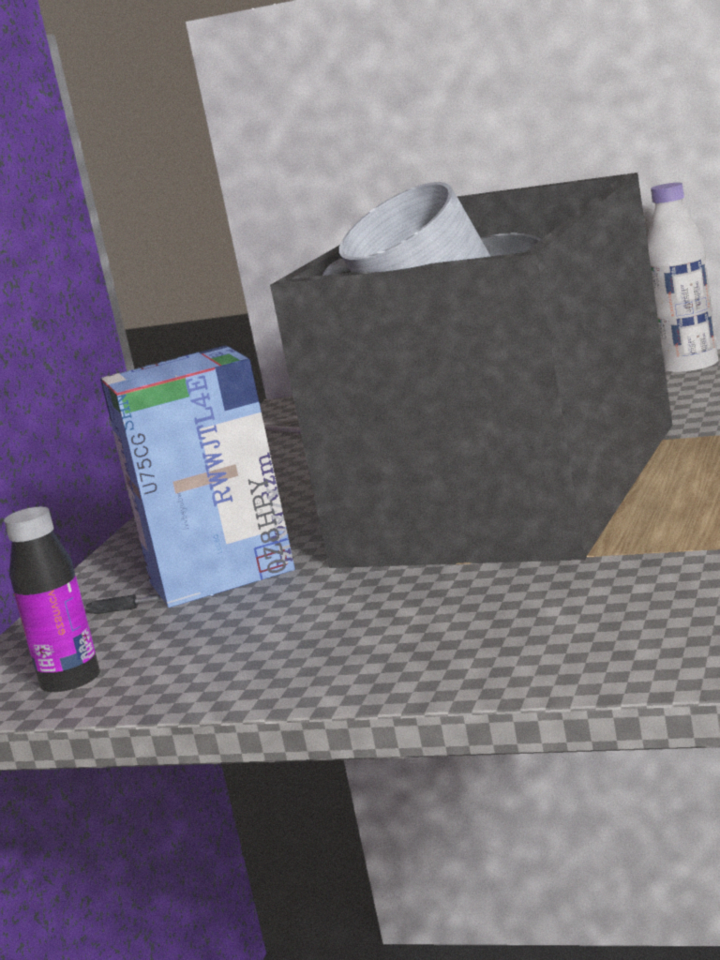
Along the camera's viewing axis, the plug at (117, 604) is 47.9 inches out.
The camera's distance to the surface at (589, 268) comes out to 46.8 inches.
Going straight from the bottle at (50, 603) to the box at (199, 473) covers 6.6 inches.
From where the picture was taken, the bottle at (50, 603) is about 42.3 inches away.
